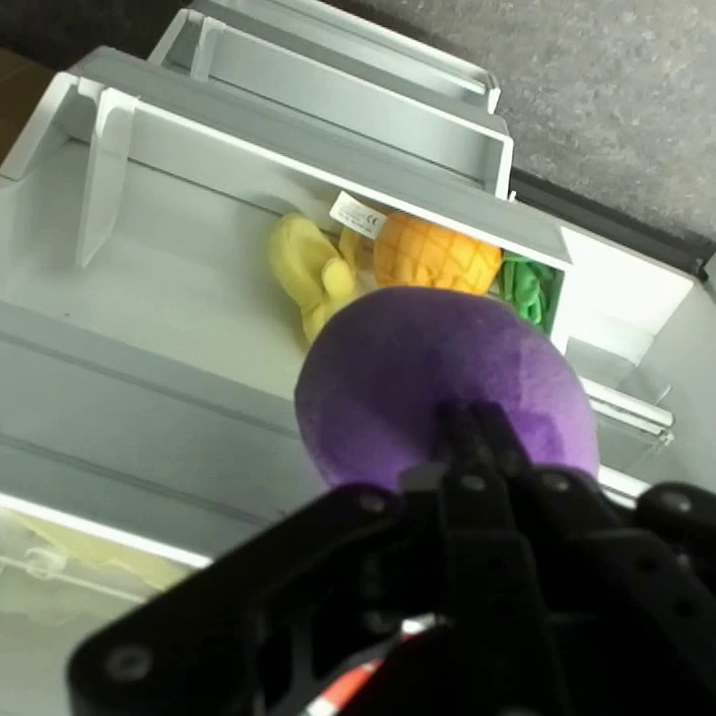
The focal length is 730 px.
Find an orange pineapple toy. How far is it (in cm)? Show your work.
Location: (433, 257)
Endpoints: (374, 243), (491, 282)
Apparent size = √((491 - 374)² + (282 - 243)²) = 123 px
Physical size ≈ 9.6 cm
Distance from the camera = focal length · physical size / apparent size = 730 · 9.6 / 123 = 57.0 cm
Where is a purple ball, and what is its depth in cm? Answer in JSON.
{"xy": [424, 346], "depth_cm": 17.4}
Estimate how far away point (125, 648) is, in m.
0.089
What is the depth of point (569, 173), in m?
1.407
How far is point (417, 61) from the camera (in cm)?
109.7
